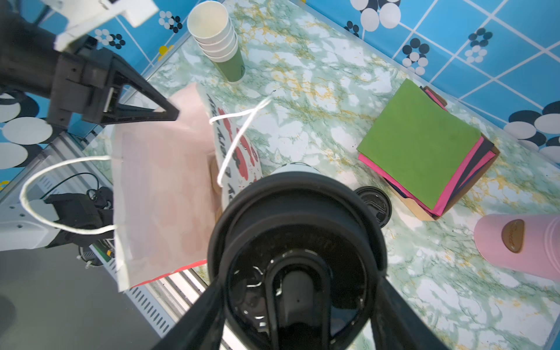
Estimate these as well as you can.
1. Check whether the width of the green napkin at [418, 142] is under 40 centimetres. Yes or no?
Yes
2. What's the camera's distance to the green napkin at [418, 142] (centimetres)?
42.6 centimetres
